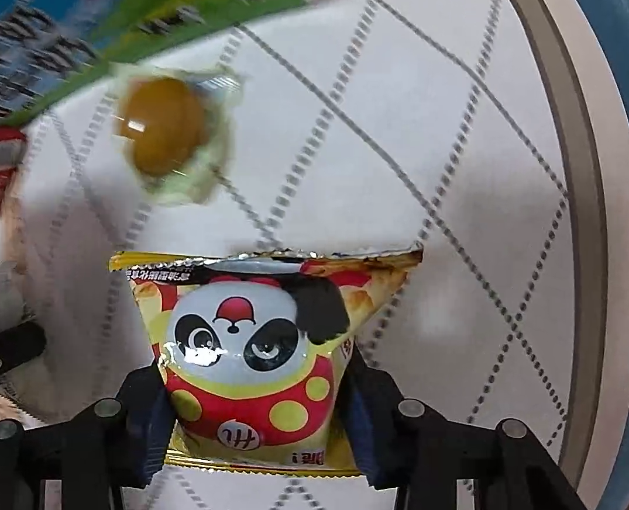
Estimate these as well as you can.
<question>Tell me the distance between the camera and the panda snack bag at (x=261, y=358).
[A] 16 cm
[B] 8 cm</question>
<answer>B</answer>
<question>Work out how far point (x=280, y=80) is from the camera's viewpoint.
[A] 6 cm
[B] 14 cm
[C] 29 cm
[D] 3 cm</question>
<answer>B</answer>
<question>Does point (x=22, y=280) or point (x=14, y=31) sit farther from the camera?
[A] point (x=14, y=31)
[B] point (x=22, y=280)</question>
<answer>B</answer>
